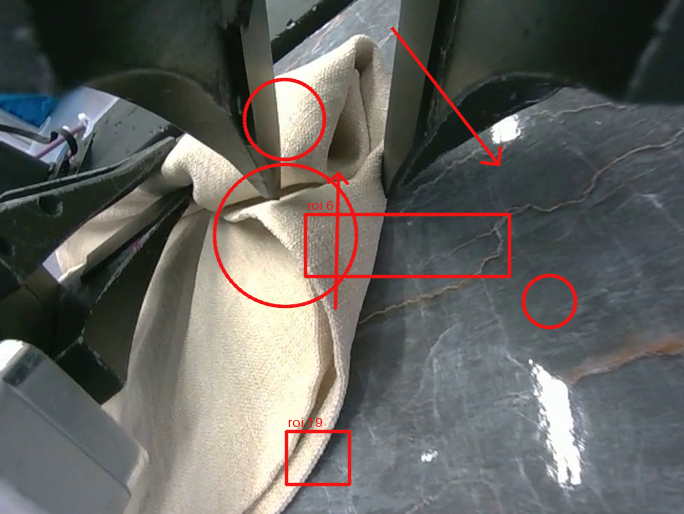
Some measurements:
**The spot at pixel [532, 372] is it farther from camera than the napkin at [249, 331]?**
no

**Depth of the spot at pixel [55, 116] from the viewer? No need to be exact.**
703 mm or so.

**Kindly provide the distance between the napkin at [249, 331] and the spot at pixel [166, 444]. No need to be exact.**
Estimated: 54 mm.

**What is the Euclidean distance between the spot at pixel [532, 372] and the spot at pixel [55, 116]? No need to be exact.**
It comes to 806 mm.

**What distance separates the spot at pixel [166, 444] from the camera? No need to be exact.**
173 mm or so.

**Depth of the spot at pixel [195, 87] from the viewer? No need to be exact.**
Around 65 mm.

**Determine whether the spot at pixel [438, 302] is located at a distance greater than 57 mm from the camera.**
yes

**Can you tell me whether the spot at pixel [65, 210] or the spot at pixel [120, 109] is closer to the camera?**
Going with the spot at pixel [65, 210].

